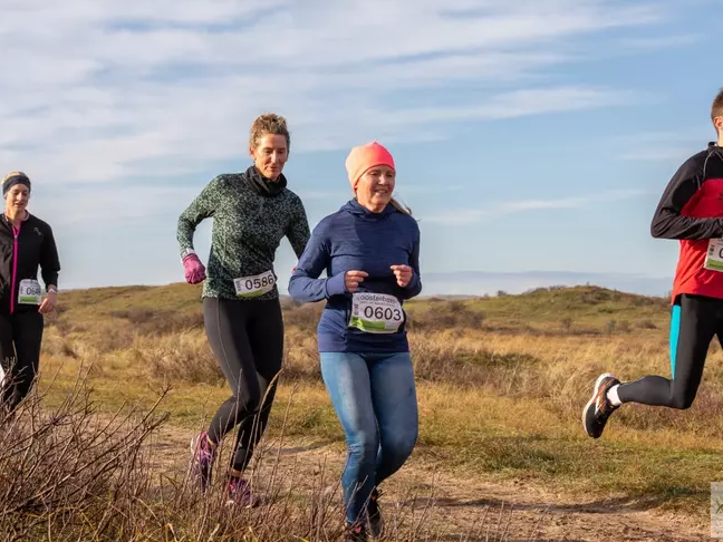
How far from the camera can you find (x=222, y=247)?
6.47 m

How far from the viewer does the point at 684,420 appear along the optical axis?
37.6 feet

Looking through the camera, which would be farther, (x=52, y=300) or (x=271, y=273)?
(x=52, y=300)

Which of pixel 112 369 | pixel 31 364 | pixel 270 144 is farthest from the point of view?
pixel 112 369

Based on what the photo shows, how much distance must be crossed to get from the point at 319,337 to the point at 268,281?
1.27 metres

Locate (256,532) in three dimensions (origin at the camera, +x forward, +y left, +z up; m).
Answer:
(4.24, 0.42, -1.03)

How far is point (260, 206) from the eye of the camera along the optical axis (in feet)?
21.2

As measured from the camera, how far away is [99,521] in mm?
4507

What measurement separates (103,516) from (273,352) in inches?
87.4

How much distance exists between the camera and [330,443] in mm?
9712

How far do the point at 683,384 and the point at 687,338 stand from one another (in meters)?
0.33

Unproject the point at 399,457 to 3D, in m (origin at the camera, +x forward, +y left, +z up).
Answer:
(5.15, -0.18, -0.89)

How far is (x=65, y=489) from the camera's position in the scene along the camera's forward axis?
452cm

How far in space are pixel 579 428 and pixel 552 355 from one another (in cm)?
1172

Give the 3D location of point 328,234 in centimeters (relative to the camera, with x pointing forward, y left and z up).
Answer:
(535, 16, 18)

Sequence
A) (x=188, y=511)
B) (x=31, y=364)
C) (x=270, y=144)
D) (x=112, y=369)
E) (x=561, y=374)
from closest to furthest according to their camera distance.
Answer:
(x=188, y=511) → (x=270, y=144) → (x=31, y=364) → (x=561, y=374) → (x=112, y=369)

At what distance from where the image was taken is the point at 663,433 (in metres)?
10.6

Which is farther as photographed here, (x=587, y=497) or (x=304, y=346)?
(x=304, y=346)

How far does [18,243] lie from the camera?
8.34m

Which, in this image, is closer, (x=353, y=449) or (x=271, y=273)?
(x=353, y=449)

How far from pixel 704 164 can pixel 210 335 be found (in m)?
3.07

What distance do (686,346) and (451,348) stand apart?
13121mm

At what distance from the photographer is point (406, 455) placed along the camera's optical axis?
518 centimetres
